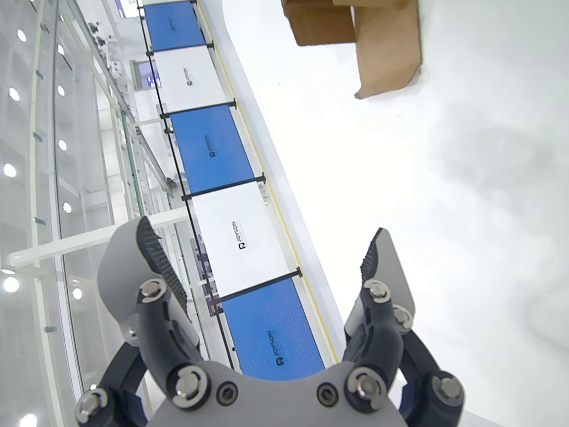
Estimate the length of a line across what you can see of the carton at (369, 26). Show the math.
Actual span ≈ 11.2 cm
Edge pixels: (292, 31), (418, 23)
Span in pixels = √((418 - 292)² + (31 - 23)²) = 126 px
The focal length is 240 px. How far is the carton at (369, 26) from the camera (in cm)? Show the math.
Depth = focal length × actual span / span in pixels = 240 × 11.2 / 126 = 21.3 cm
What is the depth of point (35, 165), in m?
3.882
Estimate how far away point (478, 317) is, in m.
0.201
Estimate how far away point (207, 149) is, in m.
3.395
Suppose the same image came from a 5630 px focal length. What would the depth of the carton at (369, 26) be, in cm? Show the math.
Depth = focal length × actual span / span in pixels = 5630 × 11.2 / 126 = 500.4 cm
